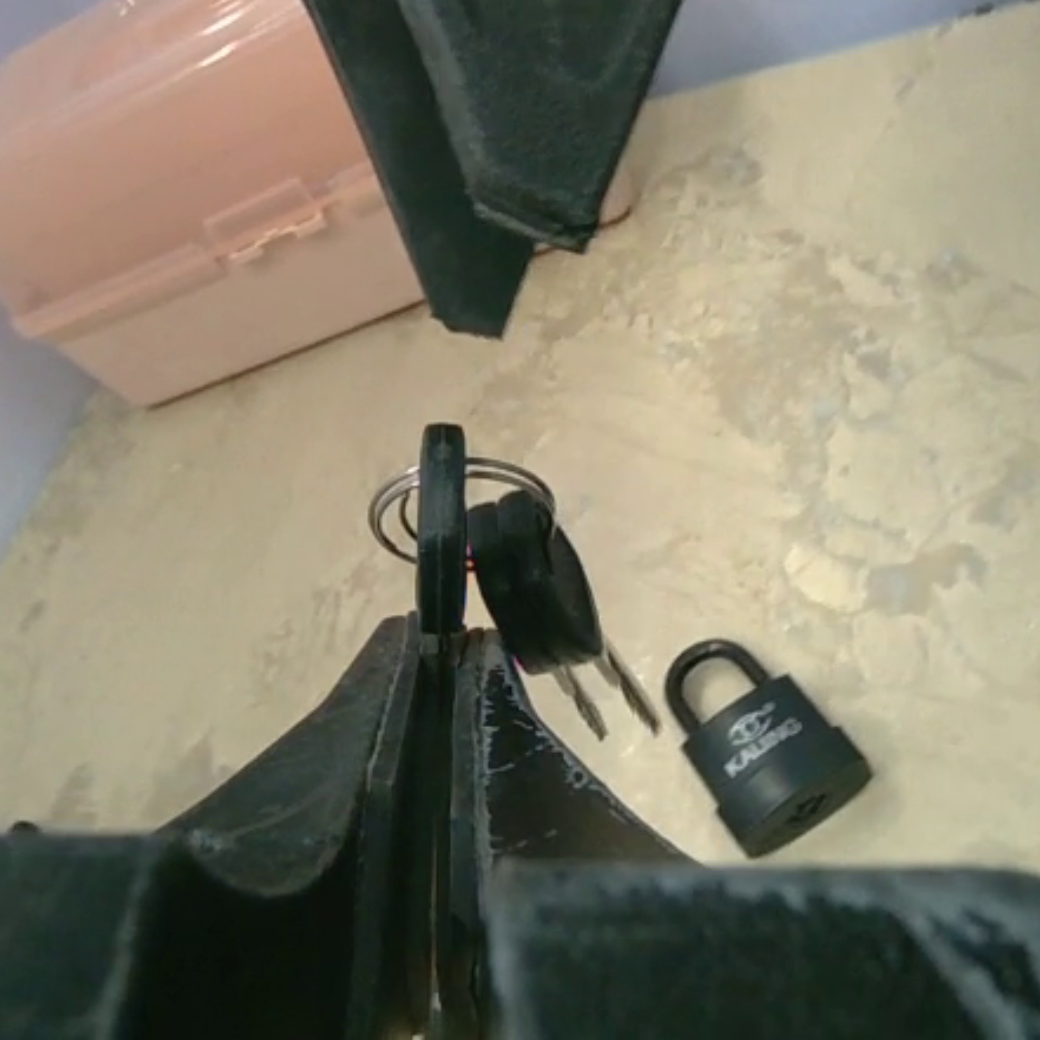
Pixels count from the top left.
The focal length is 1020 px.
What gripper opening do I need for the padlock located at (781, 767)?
5.0 cm.
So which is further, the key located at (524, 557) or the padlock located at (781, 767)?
The padlock.
